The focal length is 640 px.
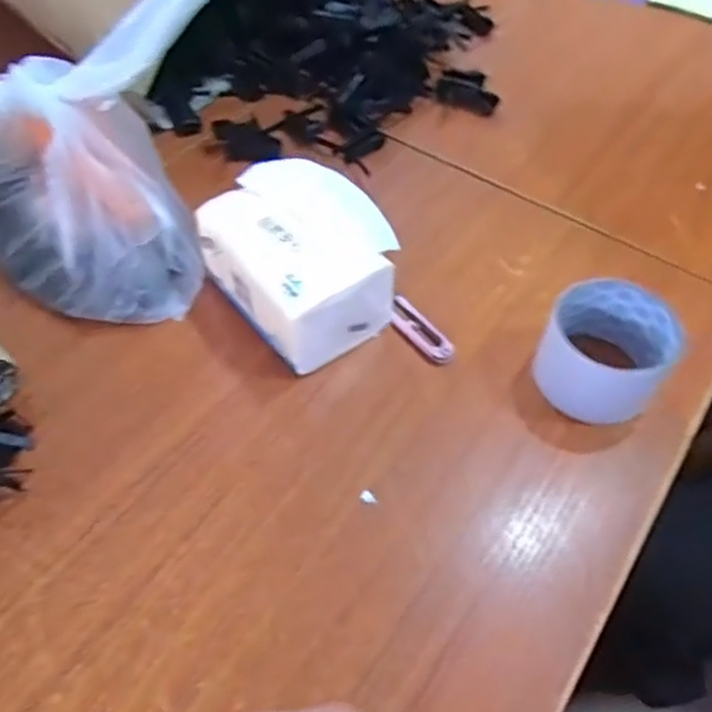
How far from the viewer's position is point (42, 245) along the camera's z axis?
0.489 meters

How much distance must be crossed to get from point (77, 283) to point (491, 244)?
335 millimetres

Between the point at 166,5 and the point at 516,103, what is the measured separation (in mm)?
393

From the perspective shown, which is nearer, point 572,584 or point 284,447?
point 572,584

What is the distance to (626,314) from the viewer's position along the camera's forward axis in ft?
1.528

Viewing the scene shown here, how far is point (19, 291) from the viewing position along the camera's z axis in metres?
0.500

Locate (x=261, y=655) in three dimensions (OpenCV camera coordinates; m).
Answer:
(-0.052, 0.166, 0.357)

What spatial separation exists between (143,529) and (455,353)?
9.71 inches

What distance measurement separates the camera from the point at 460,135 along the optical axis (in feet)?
2.133

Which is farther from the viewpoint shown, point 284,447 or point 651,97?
point 651,97

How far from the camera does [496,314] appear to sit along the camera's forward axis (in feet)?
1.661

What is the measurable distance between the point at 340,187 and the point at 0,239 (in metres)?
0.275

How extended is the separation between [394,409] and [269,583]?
0.143 metres

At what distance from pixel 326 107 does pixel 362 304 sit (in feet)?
0.984

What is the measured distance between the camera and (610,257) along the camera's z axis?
54.0 cm

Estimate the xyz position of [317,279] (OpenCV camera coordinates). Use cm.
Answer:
(-2.6, -5.1, 43.0)

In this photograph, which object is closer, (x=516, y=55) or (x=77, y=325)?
(x=77, y=325)

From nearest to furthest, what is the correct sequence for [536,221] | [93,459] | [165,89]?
[93,459] < [536,221] < [165,89]

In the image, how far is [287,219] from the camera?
1.464ft

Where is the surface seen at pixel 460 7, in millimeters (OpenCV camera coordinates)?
(125, -419, 774)

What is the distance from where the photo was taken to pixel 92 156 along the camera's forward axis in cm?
43.7

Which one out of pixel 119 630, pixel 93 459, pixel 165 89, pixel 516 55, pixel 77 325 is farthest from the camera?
pixel 516 55

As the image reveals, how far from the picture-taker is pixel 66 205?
1.478 ft
